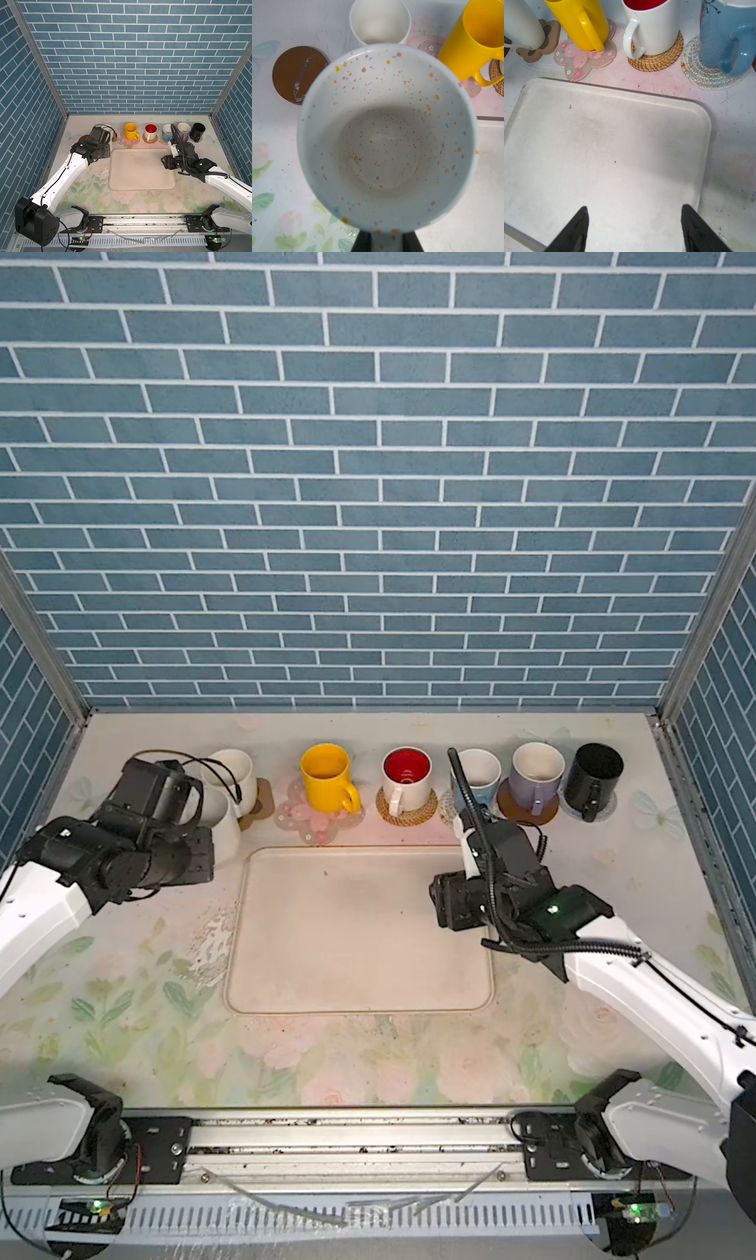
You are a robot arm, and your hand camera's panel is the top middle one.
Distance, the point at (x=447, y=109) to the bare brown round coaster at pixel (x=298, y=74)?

0.296 m.

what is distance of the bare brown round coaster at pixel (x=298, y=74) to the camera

0.290 m.

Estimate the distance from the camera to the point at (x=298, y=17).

0.318 m.

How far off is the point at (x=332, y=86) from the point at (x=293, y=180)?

0.244 m.

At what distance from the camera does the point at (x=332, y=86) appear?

0.087 m.

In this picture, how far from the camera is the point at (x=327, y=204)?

0.062 m.

